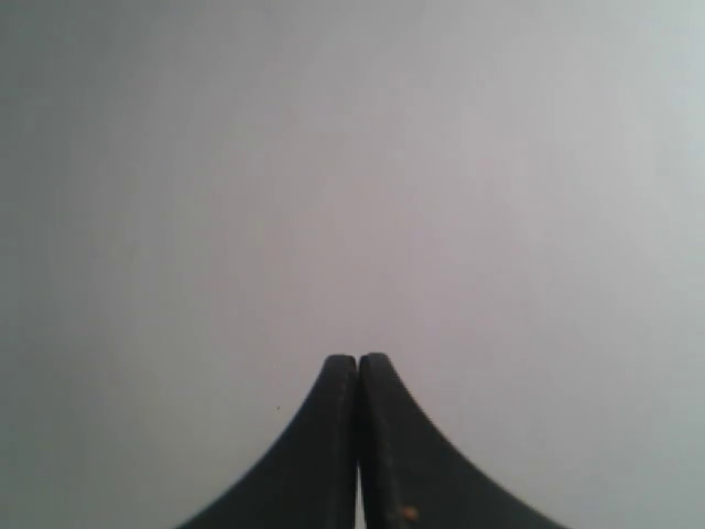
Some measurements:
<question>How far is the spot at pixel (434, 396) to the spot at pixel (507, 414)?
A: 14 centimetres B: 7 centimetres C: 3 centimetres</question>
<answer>B</answer>
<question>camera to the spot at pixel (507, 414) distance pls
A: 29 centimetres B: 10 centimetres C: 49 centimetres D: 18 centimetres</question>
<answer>C</answer>
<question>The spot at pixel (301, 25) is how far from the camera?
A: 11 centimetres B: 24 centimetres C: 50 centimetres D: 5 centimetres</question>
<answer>C</answer>
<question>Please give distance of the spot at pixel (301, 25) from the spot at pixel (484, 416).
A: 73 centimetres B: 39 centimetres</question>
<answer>B</answer>
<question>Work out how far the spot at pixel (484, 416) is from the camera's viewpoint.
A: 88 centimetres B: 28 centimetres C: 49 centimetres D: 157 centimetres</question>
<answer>C</answer>
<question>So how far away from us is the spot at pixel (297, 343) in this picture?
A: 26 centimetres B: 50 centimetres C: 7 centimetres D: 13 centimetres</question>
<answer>B</answer>
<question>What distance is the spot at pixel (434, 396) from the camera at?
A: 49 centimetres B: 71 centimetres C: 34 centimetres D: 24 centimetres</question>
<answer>A</answer>
